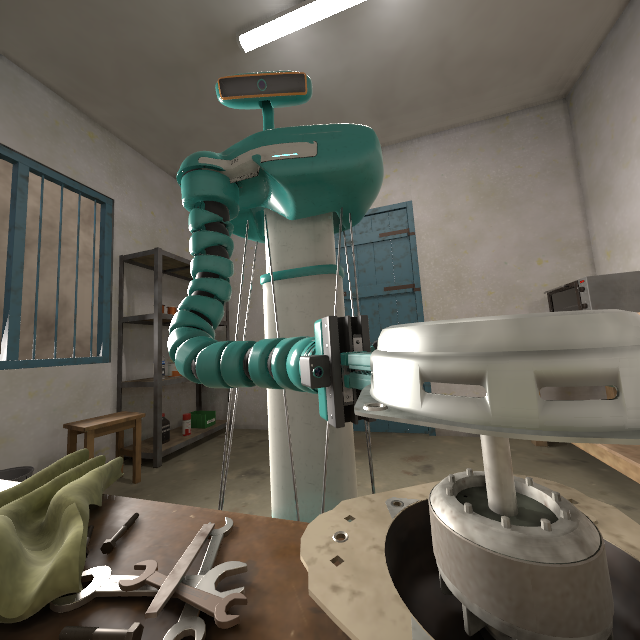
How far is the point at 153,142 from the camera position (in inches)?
89.88

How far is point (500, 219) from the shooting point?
215.6cm

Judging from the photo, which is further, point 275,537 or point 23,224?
point 23,224

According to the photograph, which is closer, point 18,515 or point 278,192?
point 18,515

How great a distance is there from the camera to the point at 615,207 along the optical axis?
67.88 inches

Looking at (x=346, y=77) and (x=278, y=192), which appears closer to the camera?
(x=278, y=192)

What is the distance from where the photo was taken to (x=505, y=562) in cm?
10.2

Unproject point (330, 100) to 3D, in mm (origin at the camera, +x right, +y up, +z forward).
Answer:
(79, 1644, 1994)

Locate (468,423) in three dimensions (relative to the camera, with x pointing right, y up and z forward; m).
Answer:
(0.048, -0.033, 0.086)

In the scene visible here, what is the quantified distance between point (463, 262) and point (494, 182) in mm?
699

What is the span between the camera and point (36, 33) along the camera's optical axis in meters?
1.484

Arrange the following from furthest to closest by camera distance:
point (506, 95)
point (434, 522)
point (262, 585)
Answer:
point (506, 95) → point (262, 585) → point (434, 522)

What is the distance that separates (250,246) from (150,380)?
5.209ft

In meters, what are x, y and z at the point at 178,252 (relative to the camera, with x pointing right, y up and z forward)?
(-1.450, 0.692, 2.728)

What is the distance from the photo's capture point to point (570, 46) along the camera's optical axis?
1.719 m

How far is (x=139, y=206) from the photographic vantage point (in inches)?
92.53

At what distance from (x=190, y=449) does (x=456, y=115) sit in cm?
351.7

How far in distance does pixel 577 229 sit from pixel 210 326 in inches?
105.31

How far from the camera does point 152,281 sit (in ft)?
7.902

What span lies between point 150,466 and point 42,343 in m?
2.488

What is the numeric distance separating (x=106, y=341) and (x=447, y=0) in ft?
9.970

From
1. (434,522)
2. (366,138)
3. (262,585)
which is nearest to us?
(434,522)

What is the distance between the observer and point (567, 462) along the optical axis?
158.3 centimetres
